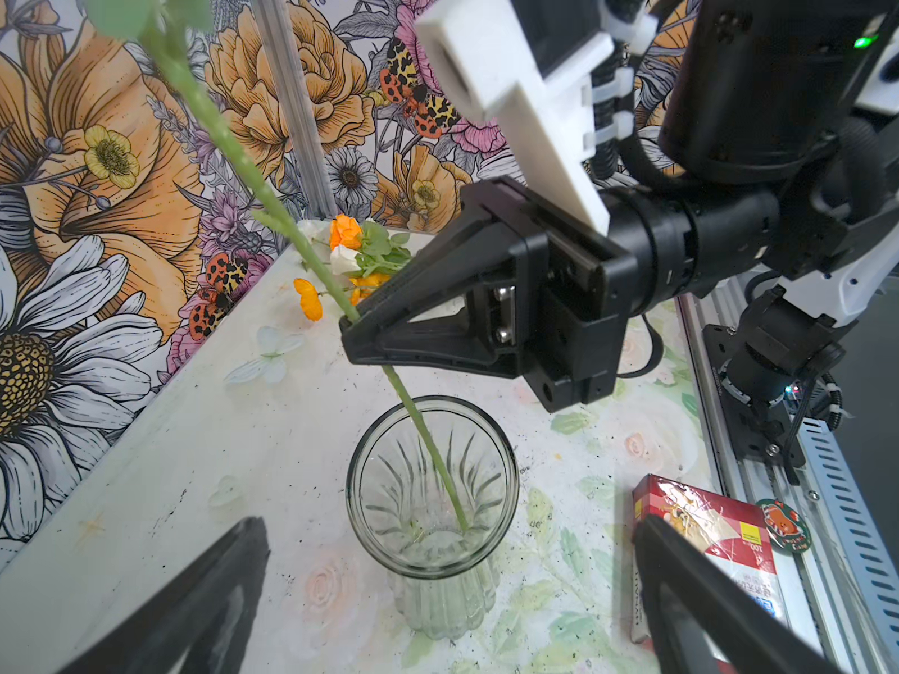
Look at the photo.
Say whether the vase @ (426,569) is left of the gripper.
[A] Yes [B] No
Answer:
A
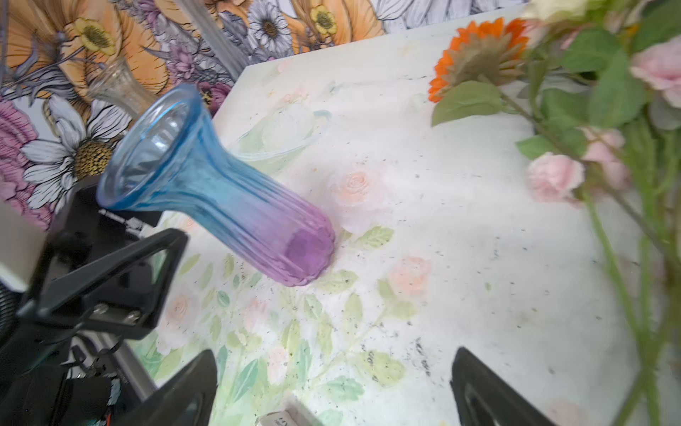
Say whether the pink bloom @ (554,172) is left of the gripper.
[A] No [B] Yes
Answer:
A
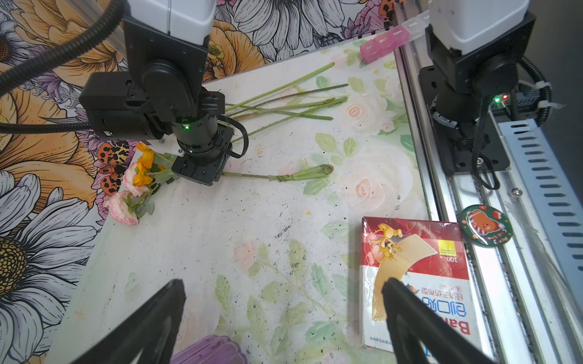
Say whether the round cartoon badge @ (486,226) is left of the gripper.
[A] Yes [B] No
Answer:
B
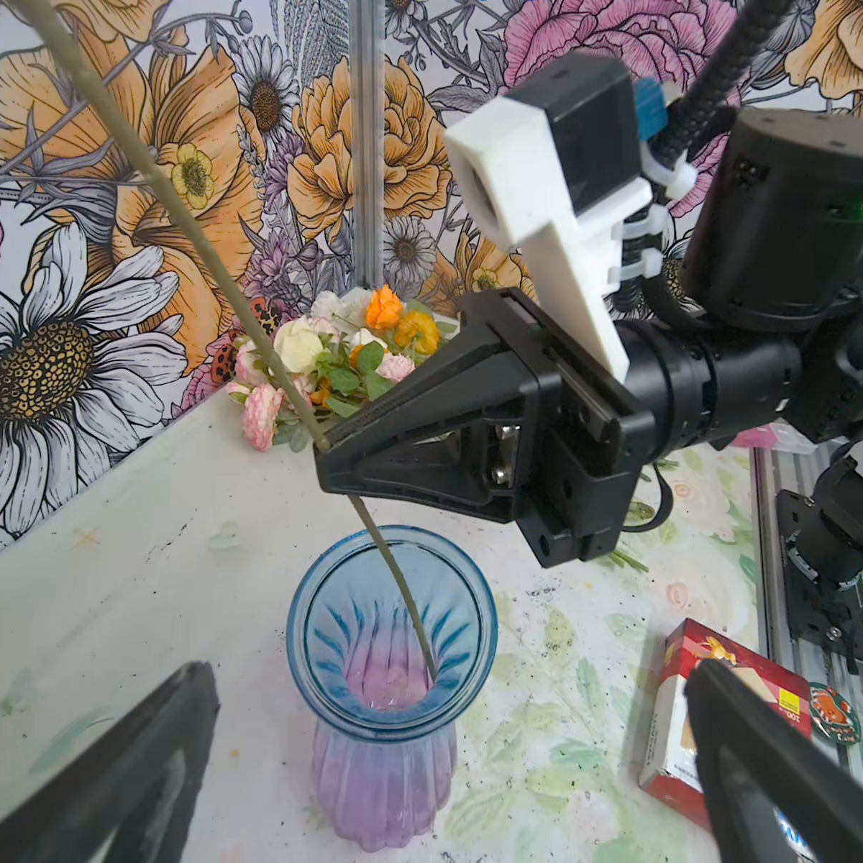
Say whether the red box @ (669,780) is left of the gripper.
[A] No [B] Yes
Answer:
A
